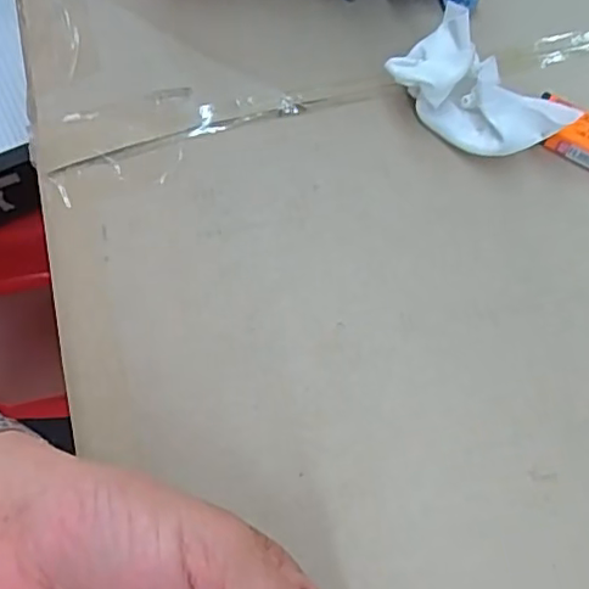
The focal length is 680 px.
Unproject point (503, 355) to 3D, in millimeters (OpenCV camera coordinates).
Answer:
(84, 25, 274)

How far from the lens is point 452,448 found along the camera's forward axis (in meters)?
0.26

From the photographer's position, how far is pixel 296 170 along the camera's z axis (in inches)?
12.23

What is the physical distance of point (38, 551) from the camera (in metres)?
0.18

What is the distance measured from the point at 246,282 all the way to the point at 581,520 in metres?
0.16

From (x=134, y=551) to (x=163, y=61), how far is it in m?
0.25

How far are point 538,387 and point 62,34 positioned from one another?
0.973 feet

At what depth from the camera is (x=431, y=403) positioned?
10.53 inches

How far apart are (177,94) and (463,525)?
0.766 ft

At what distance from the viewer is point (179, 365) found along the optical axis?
0.27 meters

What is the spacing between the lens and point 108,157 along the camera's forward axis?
321 millimetres

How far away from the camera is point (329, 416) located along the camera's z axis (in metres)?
0.26

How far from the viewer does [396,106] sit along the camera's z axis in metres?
0.33

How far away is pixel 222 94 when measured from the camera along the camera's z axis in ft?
1.08

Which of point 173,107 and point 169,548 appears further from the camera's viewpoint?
point 173,107

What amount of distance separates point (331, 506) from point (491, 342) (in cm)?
9.2

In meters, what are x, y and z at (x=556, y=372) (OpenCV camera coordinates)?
(0.104, 0.031, 0.271)

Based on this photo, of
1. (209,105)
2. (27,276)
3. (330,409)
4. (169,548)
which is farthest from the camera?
(27,276)

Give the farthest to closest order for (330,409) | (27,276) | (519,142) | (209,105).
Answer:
1. (27,276)
2. (209,105)
3. (519,142)
4. (330,409)

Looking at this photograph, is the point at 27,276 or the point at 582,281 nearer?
the point at 582,281

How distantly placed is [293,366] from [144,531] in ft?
0.35

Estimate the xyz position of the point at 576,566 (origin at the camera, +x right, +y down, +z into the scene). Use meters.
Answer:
(0.099, 0.096, 0.240)

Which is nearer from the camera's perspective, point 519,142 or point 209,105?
point 519,142
